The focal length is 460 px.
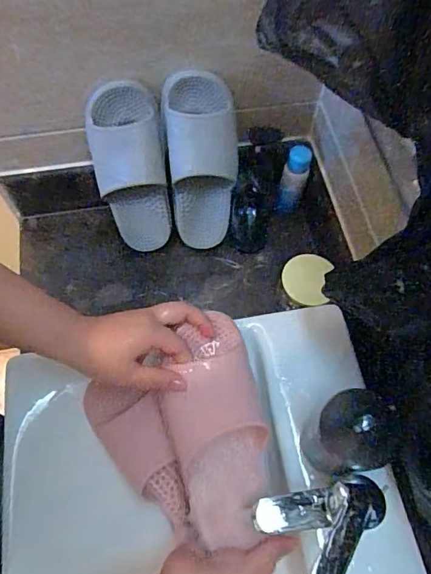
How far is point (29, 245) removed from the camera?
793 mm

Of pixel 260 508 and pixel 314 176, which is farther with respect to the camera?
pixel 314 176

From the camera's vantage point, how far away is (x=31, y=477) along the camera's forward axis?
55.4cm

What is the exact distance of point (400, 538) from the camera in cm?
47.2

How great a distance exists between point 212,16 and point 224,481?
546 millimetres

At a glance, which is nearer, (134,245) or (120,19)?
(120,19)

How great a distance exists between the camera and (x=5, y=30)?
1.706 feet

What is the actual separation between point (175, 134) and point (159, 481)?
45.6 cm

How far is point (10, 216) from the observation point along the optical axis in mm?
765

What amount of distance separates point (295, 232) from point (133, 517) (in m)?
0.487

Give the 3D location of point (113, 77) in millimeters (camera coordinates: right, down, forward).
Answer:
(-135, -277, 604)

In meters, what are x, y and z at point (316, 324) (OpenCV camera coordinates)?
(0.128, 0.048, 0.577)

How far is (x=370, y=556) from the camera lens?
0.480 meters

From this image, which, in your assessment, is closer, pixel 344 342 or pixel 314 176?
pixel 344 342

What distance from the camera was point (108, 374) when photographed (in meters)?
0.445

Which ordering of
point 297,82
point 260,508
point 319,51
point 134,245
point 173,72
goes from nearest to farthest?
point 319,51 < point 260,508 < point 173,72 < point 297,82 < point 134,245

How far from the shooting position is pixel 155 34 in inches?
22.67

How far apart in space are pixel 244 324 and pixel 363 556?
290 millimetres

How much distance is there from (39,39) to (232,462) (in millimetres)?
533

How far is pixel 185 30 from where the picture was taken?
0.576 meters

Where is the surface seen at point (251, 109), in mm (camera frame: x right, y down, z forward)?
(55, -274, 705)

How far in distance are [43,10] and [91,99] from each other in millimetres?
128

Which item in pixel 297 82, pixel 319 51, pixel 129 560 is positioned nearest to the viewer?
pixel 319 51
